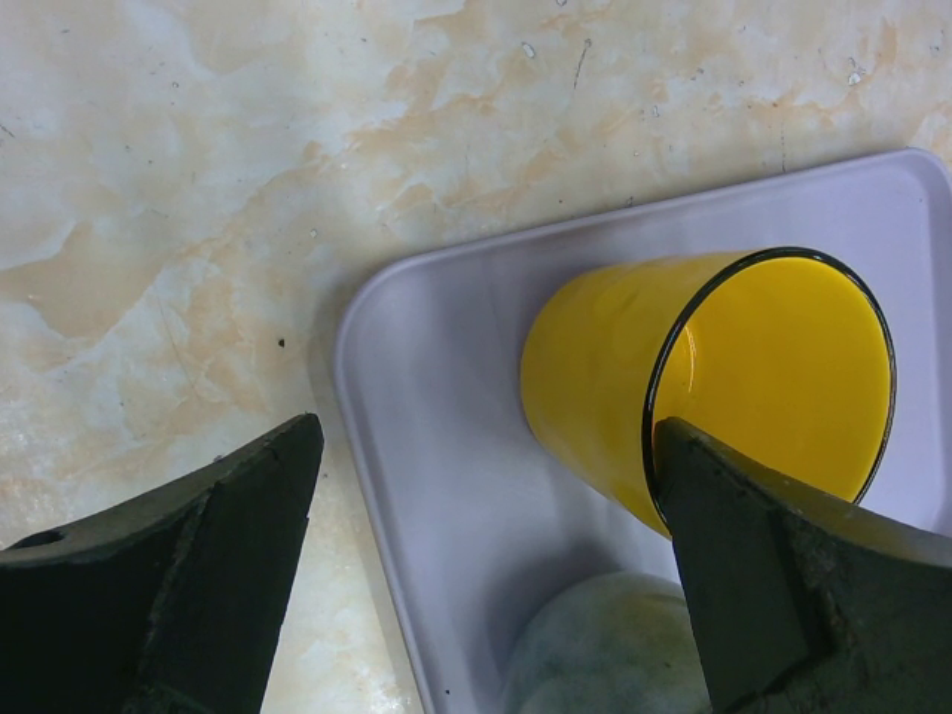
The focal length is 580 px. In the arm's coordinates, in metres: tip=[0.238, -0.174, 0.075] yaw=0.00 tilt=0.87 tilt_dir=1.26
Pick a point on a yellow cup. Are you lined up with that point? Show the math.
Yellow cup: at (762, 345)
Where the gripper would land if it went straight down: (430, 403)
Error right in the image ≈ 0.106 m
Error up in the image ≈ 0.020 m
Image right, in the arm's axes = (cos(yaw), sin(yaw)) = (cos(0.00), sin(0.00)) = (1.000, 0.000)
Image up, in the arm's axes = (-sin(yaw), cos(yaw)) = (0.000, 1.000)
Move = error right × image right + error up × image up = 0.106 × (1.000, 0.000) + 0.020 × (0.000, 1.000) = (0.106, 0.020) m
New position = tip + move = (0.238, -0.174) + (0.106, 0.020) = (0.344, -0.154) m
Length of the move = √(0.106² + 0.020²) = 0.108 m
Lined up (within 0.02 m)? 0.108 ≥ 0.02, so no
